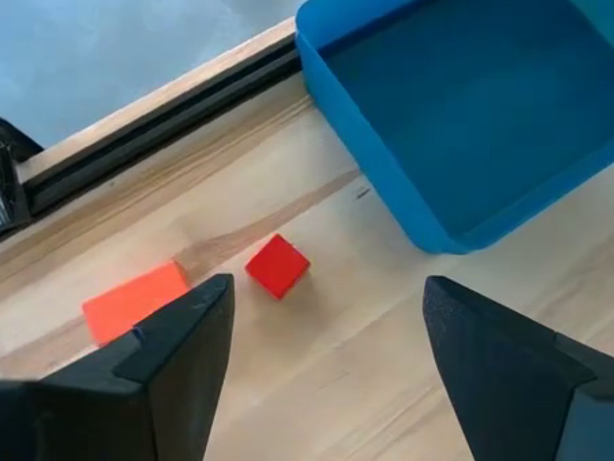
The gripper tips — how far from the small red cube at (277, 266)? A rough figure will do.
6 inches

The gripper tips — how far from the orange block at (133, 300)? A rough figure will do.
7 inches

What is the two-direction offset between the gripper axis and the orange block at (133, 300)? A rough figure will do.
4 inches left and 3 inches down

